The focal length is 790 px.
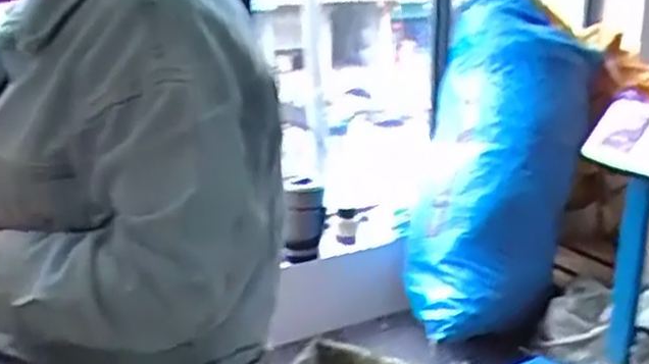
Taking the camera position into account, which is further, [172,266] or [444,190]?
[444,190]

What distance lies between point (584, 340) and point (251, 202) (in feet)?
4.719

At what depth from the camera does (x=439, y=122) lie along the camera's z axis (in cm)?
226.8

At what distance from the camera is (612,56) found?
7.691 ft

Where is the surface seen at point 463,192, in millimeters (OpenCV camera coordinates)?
(369, 27, 2087)

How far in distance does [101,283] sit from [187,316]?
73 millimetres

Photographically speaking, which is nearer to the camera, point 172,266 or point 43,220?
point 172,266

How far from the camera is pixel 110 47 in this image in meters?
0.664

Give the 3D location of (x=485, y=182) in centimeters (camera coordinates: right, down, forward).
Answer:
(41.8, 0.0, 204.4)

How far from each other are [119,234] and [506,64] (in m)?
1.736

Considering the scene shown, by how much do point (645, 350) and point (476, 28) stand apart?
1024mm

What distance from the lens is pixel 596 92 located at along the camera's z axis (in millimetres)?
2361

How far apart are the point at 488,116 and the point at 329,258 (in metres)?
0.581

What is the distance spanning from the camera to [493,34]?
2256 millimetres

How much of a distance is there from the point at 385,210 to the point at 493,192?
41.4 centimetres

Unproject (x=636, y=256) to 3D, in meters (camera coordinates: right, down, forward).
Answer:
(0.713, 0.170, 1.793)

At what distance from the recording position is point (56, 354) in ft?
2.455

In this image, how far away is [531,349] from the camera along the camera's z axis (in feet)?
6.438

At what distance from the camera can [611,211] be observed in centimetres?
254.3

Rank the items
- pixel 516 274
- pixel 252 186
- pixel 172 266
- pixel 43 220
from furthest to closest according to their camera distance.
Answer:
pixel 516 274 > pixel 43 220 > pixel 252 186 > pixel 172 266

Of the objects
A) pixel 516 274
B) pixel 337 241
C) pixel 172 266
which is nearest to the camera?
pixel 172 266

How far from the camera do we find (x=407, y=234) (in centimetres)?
237.2

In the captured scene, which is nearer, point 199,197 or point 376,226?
point 199,197
